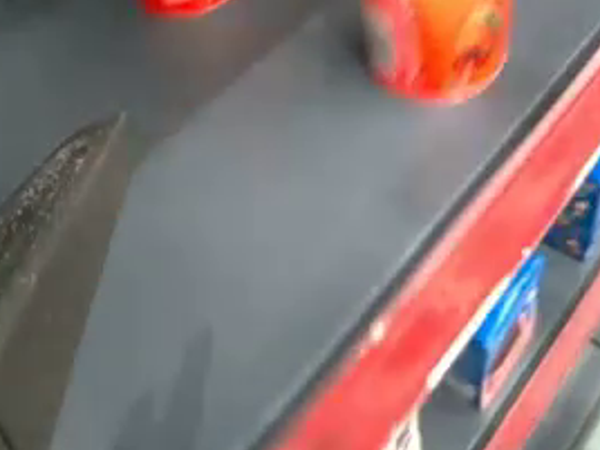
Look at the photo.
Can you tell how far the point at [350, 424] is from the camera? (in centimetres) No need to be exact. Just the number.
28
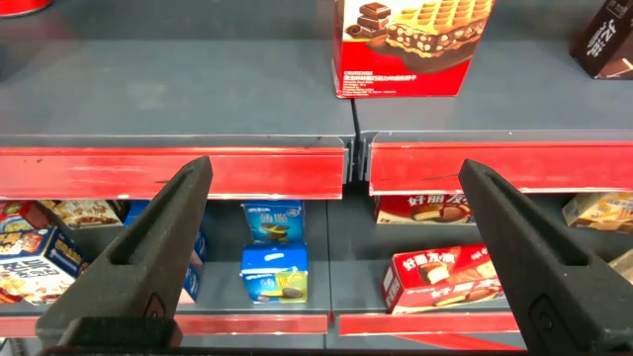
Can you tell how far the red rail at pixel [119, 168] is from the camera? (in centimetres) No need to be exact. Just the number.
24
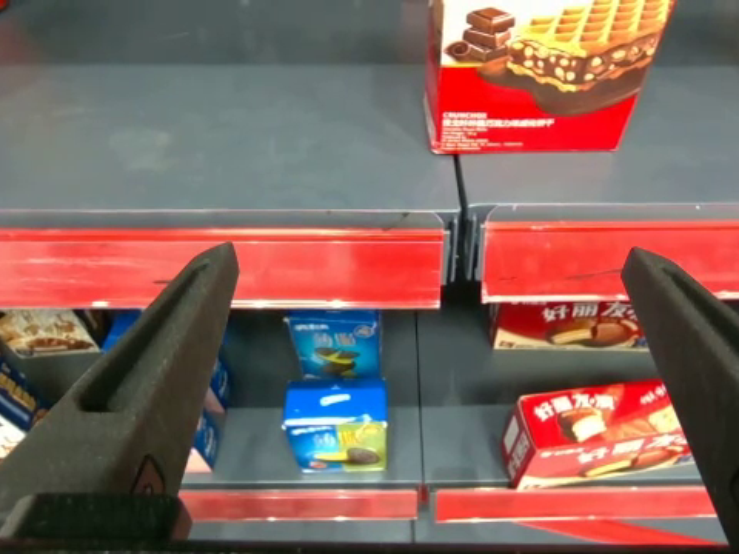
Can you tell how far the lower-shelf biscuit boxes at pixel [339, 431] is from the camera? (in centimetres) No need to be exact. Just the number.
48
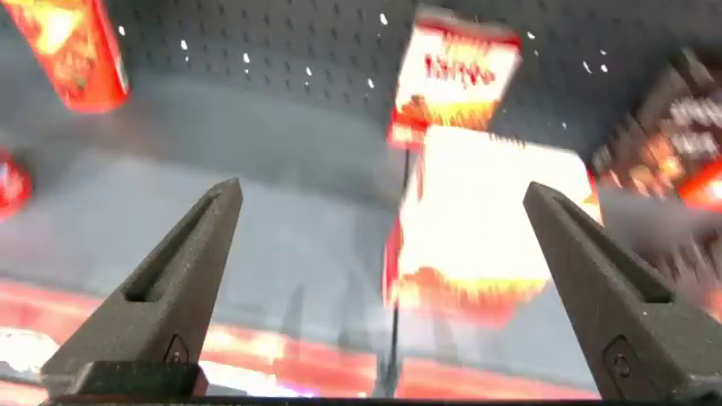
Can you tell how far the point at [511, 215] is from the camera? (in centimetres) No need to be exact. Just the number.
25
